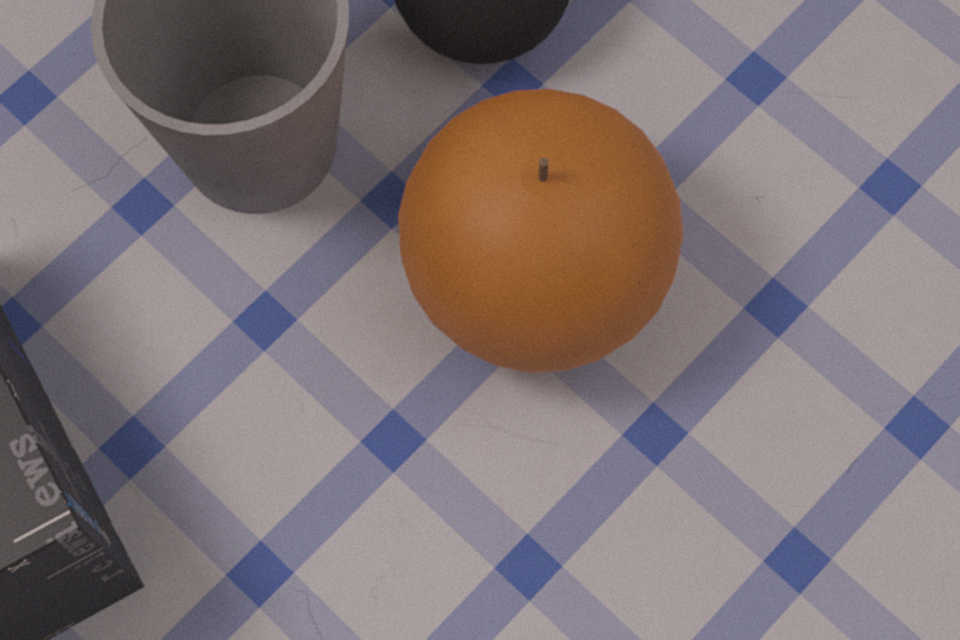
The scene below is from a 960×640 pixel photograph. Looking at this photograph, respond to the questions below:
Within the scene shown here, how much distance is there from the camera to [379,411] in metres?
0.508

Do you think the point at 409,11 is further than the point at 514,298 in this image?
Yes

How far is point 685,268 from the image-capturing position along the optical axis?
522 mm

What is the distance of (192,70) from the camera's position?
52.4cm

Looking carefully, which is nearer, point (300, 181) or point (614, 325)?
point (614, 325)

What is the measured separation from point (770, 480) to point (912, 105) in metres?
0.132

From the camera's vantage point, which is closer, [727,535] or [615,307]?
[615,307]

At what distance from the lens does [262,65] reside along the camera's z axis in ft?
1.759

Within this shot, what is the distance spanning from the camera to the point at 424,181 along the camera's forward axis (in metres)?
0.466

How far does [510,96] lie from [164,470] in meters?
0.150

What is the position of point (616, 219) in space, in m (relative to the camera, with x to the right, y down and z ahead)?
(0.036, -0.027, 0.452)

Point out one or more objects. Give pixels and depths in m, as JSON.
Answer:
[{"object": "cup", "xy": [232, 84], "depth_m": 0.540}]

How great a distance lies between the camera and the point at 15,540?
417 mm

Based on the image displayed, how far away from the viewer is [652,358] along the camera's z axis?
1.681ft

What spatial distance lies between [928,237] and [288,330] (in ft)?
0.648

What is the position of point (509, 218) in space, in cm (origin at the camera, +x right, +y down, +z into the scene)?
(0.8, -2.7, 44.9)

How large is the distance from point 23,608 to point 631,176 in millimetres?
197

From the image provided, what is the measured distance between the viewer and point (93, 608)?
48.2cm
